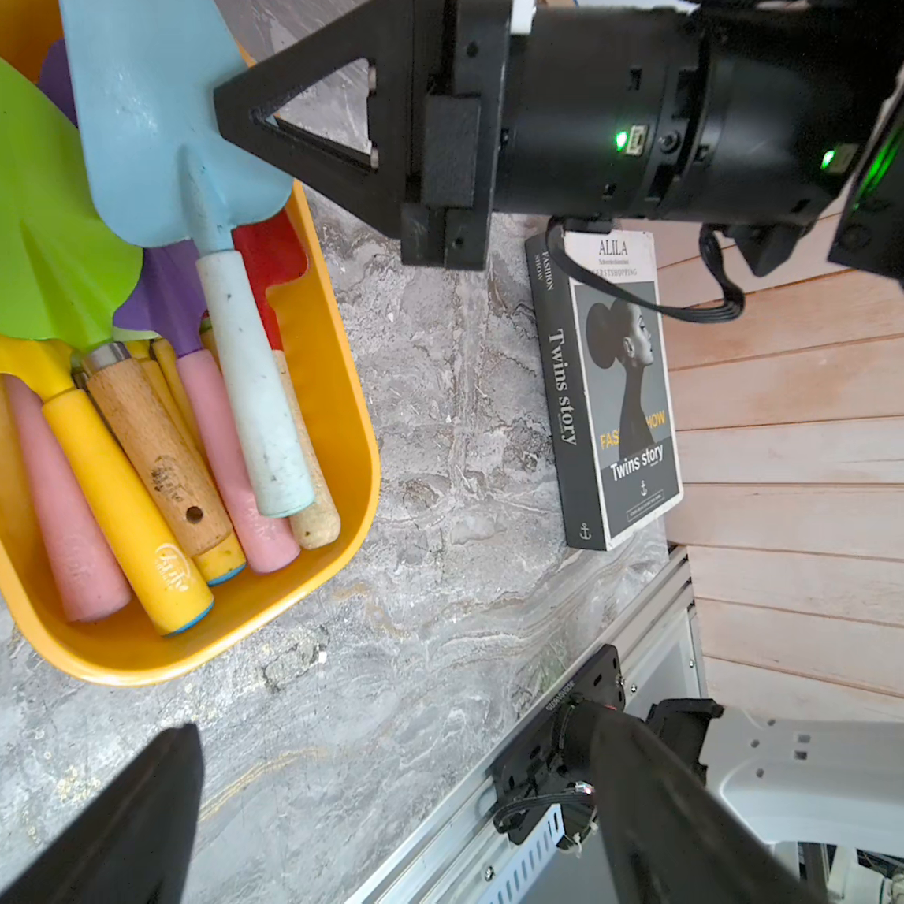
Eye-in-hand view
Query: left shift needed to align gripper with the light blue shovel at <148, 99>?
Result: yes
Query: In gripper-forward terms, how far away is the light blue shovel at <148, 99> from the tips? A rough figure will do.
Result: 13 centimetres
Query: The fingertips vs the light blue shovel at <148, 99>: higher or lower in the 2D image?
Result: lower
